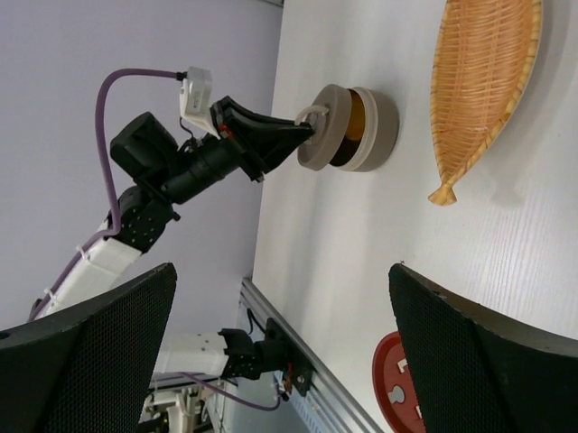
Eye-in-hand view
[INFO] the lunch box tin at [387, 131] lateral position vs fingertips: 13.3 cm to the right.
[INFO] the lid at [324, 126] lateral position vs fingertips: 5.0 cm to the right.
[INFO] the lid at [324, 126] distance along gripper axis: 30.0 cm.
